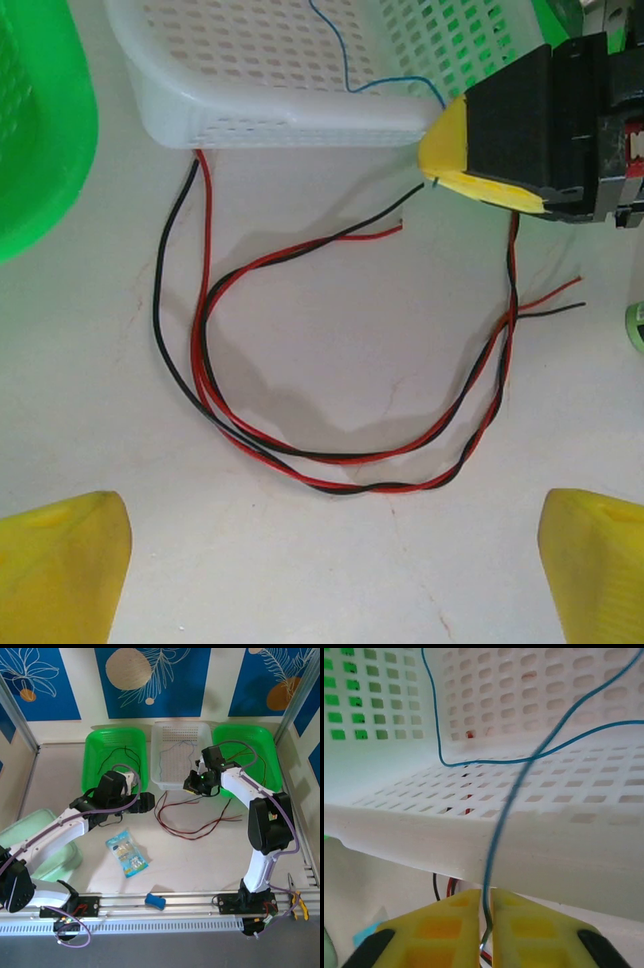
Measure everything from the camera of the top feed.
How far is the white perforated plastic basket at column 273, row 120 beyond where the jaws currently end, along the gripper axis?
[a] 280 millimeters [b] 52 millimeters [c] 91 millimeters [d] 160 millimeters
[d]
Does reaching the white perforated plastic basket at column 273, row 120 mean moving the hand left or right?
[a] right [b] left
[b]
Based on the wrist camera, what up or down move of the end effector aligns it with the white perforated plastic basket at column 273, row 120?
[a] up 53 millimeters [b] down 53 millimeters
[a]
